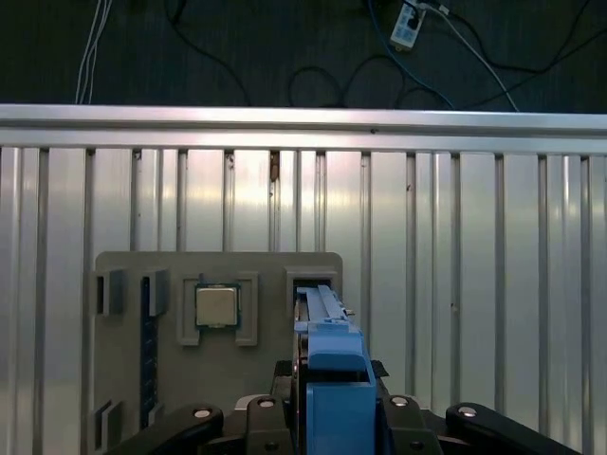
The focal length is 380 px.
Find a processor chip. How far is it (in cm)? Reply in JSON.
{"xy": [216, 305], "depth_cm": 30.2}
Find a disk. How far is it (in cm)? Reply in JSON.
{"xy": [332, 379], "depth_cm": 12.2}
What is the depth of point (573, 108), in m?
1.20
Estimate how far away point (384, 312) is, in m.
0.33
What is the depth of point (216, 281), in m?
0.31
